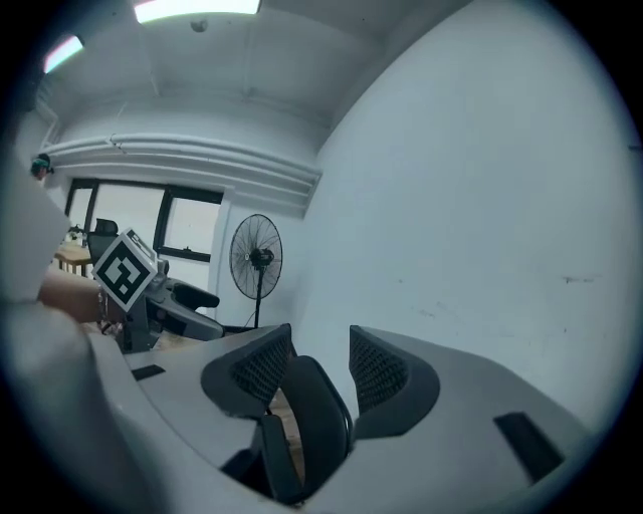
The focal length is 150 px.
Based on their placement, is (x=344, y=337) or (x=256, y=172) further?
(x=256, y=172)

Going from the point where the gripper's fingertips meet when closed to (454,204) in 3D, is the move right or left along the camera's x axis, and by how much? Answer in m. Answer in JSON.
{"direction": "right", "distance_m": 0.403}

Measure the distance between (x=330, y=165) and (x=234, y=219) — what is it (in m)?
1.292

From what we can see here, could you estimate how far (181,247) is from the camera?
168.7 centimetres

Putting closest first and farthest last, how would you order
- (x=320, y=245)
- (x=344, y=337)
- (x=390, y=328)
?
(x=390, y=328) → (x=344, y=337) → (x=320, y=245)

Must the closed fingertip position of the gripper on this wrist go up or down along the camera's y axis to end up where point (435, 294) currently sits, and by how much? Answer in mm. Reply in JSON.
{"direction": "down", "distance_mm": 66}

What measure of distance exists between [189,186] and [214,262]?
1.106 metres

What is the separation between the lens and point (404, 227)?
526 millimetres

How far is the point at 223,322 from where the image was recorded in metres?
1.659

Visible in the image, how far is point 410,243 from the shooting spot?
0.492 meters

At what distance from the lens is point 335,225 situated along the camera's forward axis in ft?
3.589

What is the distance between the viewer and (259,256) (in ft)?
4.439

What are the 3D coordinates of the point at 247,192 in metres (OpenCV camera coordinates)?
(-0.912, -0.784, 1.737)

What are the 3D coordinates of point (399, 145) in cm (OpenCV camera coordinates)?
(36.8, -50.7, 56.7)

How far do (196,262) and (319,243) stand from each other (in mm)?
1761

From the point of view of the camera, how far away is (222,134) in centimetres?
143.0

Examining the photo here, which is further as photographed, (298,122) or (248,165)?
(298,122)

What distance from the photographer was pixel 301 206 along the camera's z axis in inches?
78.56

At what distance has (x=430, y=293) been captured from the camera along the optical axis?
39.3 centimetres

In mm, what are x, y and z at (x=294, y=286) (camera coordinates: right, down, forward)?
(-317, 411, 1884)

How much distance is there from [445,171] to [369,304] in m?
0.589

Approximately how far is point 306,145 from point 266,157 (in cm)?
86.8

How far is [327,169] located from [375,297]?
1.377m

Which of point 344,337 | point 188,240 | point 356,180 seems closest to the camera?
point 344,337

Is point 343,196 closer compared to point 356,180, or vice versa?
point 356,180

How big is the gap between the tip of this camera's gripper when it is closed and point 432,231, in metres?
0.494

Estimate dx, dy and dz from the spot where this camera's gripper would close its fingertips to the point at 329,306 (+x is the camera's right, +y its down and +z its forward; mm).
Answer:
(67, 295, 865)
